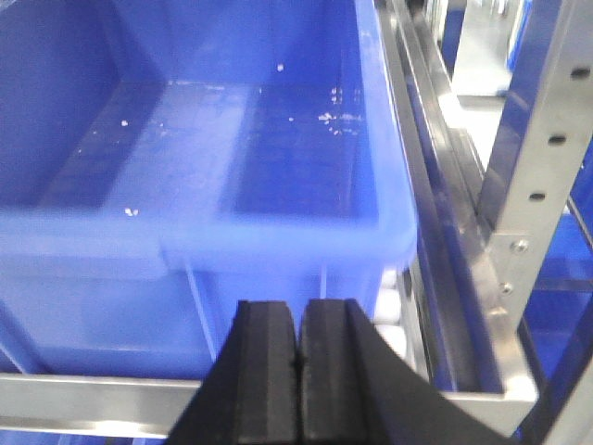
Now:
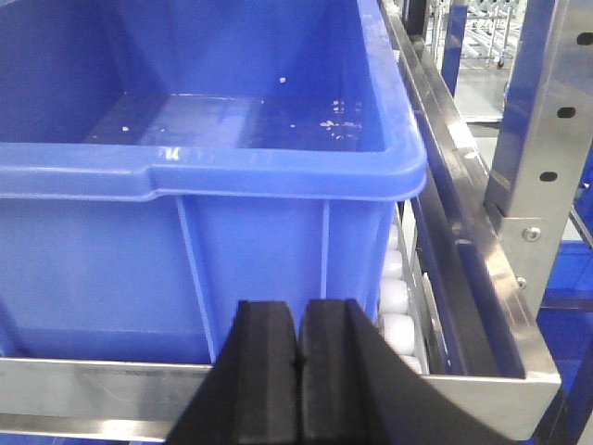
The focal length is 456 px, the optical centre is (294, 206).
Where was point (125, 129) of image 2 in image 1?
[124, 123]
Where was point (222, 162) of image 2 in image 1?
[227, 234]
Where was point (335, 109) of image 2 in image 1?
[334, 100]
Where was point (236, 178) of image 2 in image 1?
[240, 249]
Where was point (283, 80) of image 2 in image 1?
[280, 68]
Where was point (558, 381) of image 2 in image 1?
[532, 398]
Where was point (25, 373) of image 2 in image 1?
[46, 387]
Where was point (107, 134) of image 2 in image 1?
[107, 130]
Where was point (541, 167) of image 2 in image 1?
[531, 188]
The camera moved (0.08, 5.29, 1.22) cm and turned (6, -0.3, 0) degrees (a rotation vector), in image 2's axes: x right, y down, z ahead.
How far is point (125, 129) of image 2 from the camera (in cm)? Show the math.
Match in image 1: (124, 123)
Lens distortion: small
Without the rotation = (124, 123) rotated by (-6, 0.3, 0) degrees = (129, 172)
Shift in y = 172 − 129 = 43 px
Pixels from centre = 172 − 206 = -34 px
Depth = (focal length × move down − pixels from centre × move ahead) ÷ shift = (456 × 5.29 − (-34) × 1.22) ÷ 43 = (2412.24 − (-41.48)) ÷ 43 = 2453.72 ÷ 43 = 57.1 cm
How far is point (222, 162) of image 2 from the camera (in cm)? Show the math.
Match in image 1: (227, 234)
Lens distortion: small
Without the rotation = (227, 234) rotated by (-6, 0.3, 0) degrees = (229, 282)
Shift in y = 282 − 162 = 120 px
Pixels from centre = 282 − 206 = 76 px
Depth = (focal length × move down − pixels from centre × move ahead) ÷ shift = (456 × 5.29 − 76 × 1.22) ÷ 120 = (2412.24 − 92.72) ÷ 120 = 2319.52 ÷ 120 = 19.3 cm
